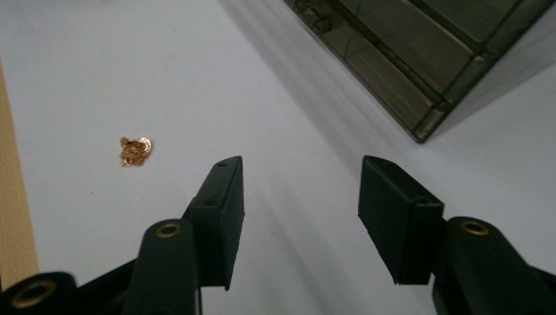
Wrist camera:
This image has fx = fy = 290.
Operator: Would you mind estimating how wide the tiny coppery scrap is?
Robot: approximately 1.8cm
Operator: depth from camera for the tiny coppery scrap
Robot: approximately 18.3cm
